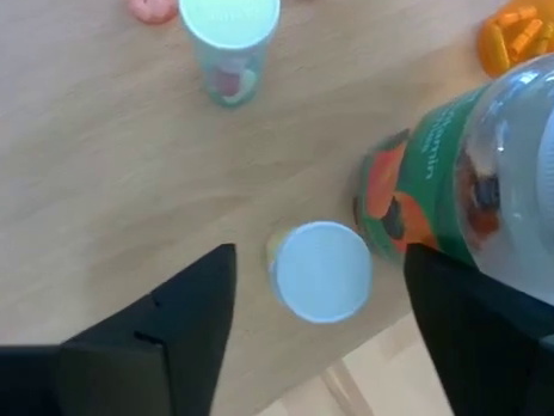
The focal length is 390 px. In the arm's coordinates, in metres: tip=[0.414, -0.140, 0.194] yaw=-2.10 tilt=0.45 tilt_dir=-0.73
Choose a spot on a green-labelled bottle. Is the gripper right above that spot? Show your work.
Green-labelled bottle: at (475, 182)
Going straight down, the gripper lands at: (330, 265)
Gap right in the image ≈ 0.026 m
Gap up in the image ≈ 0.020 m
Image right, in the arm's axes = (cos(yaw), sin(yaw)) = (cos(-2.10), sin(-2.10)) = (-0.505, -0.863)
Image up, in the arm's axes = (-sin(yaw), cos(yaw)) = (0.863, -0.505)
Move = gap right × image right + gap up × image up = 0.026 × (-0.505, -0.863) + 0.020 × (0.863, -0.505) = (0.004, -0.033) m
Goal = tip + move = (0.414, -0.140) + (0.004, -0.033) = (0.418, -0.173) m
Length of the move = √(0.004² + (-0.033)²) = 0.033 m
Lined up (within 0.02 m)? 0.033 ≥ 0.02, so no
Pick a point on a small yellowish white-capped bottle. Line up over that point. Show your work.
Small yellowish white-capped bottle: at (321, 270)
Going straight down, the gripper lands at: (330, 265)
Gap right in the image ≈ -0.003 m
Gap up in the image ≈ -0.002 m
Image right, in the arm's axes = (cos(yaw), sin(yaw)) = (cos(-2.10), sin(-2.10)) = (-0.505, -0.863)
Image up, in the arm's axes = (-sin(yaw), cos(yaw)) = (0.863, -0.505)
Move = gap right × image right + gap up × image up = -0.003 × (-0.505, -0.863) + (-0.002) × (0.863, -0.505) = (0.000, 0.004) m
Goal = tip + move = (0.414, -0.140) + (0.000, 0.004) = (0.414, -0.136) m
Length of the move = √(0.000² + 0.004²) = 0.004 m
Already lined up (within 0.02 m)? 0.004 < 0.02, so yes
